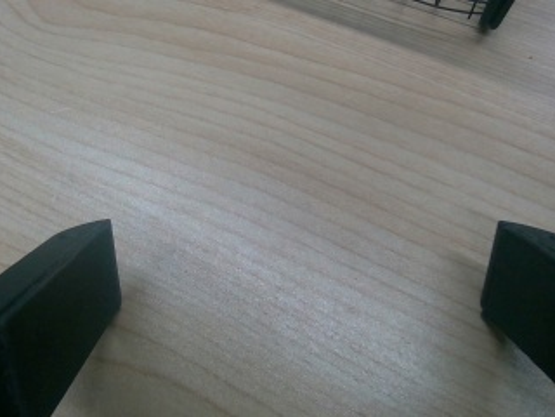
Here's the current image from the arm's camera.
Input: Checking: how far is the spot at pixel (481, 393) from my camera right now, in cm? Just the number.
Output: 9.0
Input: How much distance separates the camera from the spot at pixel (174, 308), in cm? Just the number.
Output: 9.7
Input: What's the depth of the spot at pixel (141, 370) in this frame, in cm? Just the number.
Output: 9.0
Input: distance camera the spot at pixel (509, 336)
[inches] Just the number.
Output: 3.2
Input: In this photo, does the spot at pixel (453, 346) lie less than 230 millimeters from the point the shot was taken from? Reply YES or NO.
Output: YES
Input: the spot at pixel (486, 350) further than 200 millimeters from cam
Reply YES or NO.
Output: NO
